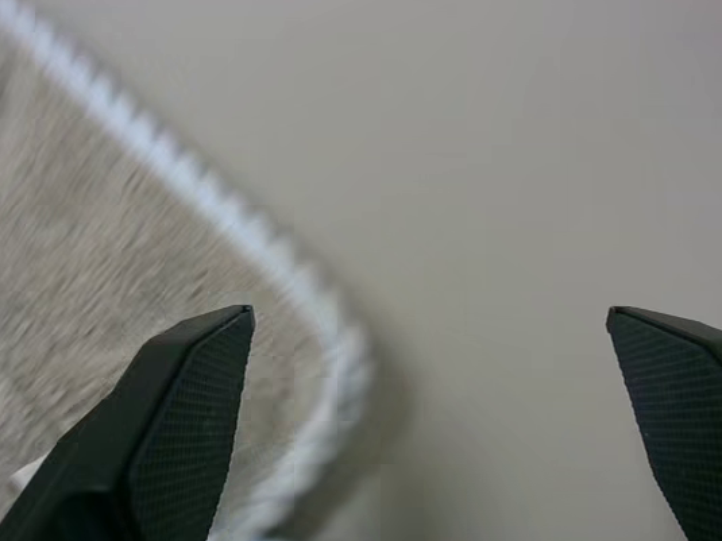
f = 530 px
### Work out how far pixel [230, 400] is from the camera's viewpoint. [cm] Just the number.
8.9

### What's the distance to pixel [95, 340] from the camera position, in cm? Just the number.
13.9

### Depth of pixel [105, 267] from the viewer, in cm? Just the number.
14.8

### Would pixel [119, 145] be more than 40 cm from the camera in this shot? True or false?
false

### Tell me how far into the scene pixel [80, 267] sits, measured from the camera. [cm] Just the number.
14.7

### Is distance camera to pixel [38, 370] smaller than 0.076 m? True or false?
false

